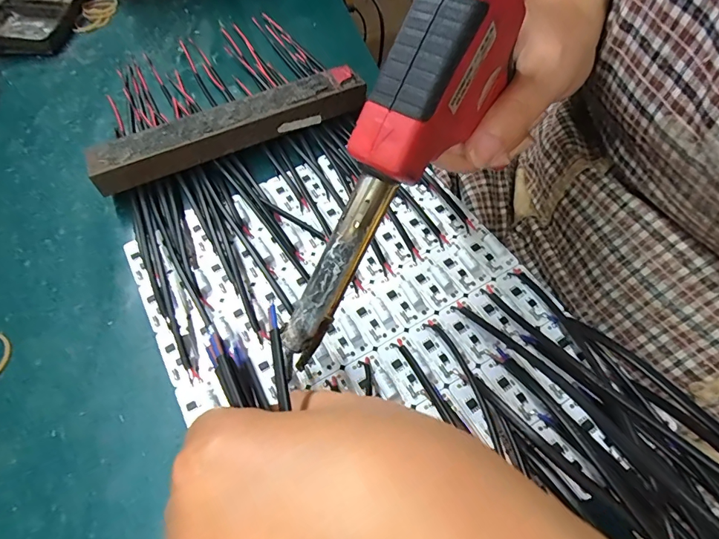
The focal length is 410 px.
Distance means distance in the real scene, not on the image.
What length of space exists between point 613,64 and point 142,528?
0.325 meters

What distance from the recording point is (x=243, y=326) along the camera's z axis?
225 millimetres

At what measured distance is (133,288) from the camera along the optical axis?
0.242 metres

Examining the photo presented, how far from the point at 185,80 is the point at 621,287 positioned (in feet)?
1.184

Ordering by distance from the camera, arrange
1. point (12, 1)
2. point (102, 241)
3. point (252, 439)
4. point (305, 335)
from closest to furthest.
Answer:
point (252, 439) → point (305, 335) → point (102, 241) → point (12, 1)

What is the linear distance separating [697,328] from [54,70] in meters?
0.522

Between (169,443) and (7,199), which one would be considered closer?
(169,443)

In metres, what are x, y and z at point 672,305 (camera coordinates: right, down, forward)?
(0.180, 0.021, 0.244)

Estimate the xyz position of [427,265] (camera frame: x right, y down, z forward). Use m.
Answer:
(0.039, -0.002, 0.243)

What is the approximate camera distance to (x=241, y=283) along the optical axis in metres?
0.240

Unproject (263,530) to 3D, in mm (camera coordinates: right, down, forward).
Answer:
(-22, 59, 93)

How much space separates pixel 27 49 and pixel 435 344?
1.476 ft

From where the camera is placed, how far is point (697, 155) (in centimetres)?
19.2

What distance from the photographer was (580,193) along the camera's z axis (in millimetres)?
285

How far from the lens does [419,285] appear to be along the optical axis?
23.6 cm

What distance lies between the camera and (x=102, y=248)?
0.258 m

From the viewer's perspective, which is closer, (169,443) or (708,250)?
(169,443)

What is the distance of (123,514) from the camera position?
18.1cm

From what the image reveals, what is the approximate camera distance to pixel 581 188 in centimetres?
28.3

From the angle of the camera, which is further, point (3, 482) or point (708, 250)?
point (708, 250)

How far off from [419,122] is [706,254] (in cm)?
19.2

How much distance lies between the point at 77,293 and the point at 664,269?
0.345 m

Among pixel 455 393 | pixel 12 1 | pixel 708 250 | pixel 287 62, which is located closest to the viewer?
pixel 455 393
